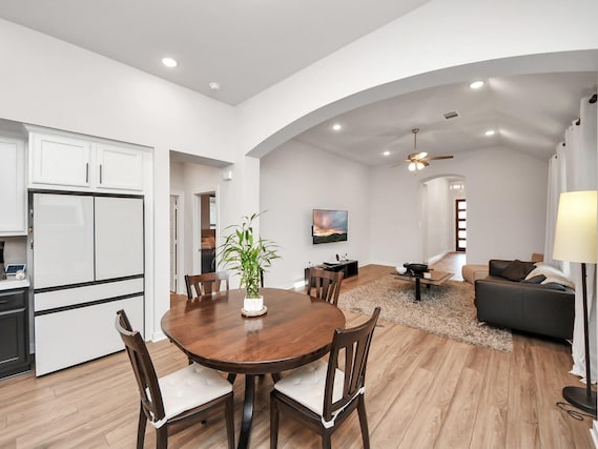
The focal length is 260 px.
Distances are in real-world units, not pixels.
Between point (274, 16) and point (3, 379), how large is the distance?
4.09 metres

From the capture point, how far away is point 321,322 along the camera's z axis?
5.74ft

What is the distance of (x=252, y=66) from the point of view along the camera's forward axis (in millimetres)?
2986

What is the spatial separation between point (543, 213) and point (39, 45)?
8462mm

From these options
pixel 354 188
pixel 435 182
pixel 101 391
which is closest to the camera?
pixel 101 391

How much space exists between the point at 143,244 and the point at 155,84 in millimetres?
1940

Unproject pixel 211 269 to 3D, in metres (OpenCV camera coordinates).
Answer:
(-1.71, 0.89, 5.13)

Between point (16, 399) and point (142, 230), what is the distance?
1.72m

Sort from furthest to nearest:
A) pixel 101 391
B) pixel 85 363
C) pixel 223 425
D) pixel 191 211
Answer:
pixel 191 211, pixel 85 363, pixel 101 391, pixel 223 425

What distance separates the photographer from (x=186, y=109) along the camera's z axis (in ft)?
11.2

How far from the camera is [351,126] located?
4816mm

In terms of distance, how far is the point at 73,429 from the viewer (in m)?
1.86

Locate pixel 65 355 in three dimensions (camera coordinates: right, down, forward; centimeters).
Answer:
(-230, 129, 258)

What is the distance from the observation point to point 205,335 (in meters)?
1.55

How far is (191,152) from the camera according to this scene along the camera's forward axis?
3.46 meters

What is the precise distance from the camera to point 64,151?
8.54 ft

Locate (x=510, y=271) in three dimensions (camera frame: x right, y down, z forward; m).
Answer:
(3.78, 0.84, 4.59)

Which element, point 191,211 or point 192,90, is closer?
point 192,90

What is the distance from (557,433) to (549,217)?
13.4 feet

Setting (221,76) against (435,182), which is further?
(435,182)

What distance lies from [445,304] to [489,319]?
1.04 metres

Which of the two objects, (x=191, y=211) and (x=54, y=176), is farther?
(x=191, y=211)

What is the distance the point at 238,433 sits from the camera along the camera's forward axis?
178cm
